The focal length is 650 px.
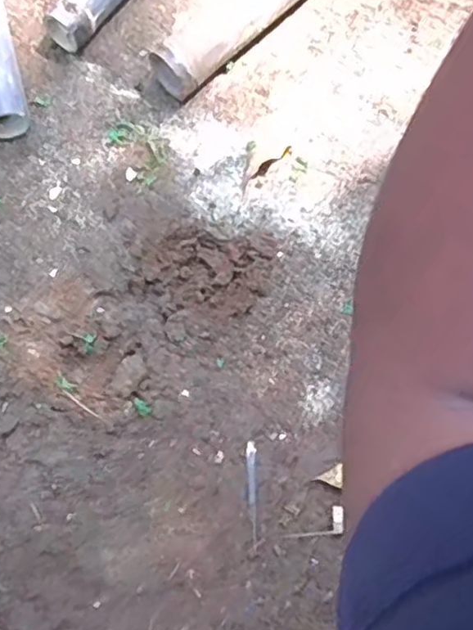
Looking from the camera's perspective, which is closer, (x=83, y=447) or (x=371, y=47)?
(x=83, y=447)

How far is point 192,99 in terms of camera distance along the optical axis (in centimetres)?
83.9

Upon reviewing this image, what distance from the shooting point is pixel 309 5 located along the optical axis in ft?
2.92

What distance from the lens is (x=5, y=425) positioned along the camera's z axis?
0.70m

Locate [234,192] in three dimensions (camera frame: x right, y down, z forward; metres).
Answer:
(-0.004, -0.153, 0.808)

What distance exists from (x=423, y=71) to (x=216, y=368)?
493 millimetres

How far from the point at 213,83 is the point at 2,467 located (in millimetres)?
541

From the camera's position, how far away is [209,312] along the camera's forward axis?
0.77 metres

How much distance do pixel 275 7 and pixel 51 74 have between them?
0.31m

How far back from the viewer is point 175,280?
0.78 m

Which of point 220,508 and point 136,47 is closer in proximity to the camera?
point 220,508

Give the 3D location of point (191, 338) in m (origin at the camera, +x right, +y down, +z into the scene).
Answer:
(-0.053, 0.026, 0.757)

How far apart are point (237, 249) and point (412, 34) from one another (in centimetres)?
40.2

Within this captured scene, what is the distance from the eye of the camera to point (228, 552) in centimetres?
68.3

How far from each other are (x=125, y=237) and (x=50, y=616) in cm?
41.7

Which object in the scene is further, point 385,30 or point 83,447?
point 385,30

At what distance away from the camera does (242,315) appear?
2.526 ft

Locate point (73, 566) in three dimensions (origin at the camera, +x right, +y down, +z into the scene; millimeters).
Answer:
(-170, 259, 673)

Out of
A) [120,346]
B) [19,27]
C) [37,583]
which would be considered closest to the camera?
[37,583]

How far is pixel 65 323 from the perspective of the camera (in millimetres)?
743

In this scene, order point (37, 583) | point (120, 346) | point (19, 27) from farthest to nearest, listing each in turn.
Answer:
point (19, 27) > point (120, 346) > point (37, 583)

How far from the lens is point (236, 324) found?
76.9cm

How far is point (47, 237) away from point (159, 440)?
10.91 inches
